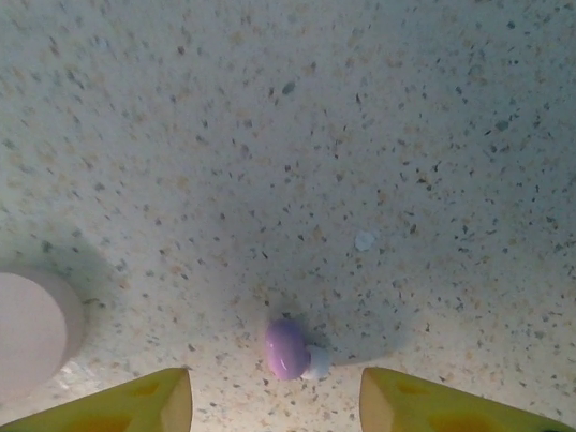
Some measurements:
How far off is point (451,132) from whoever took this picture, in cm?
16.7
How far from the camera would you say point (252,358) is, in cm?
15.5
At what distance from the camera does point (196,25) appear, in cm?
15.4
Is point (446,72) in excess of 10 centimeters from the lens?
Yes
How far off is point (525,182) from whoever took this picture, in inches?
6.7
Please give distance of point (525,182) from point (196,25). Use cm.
14.0
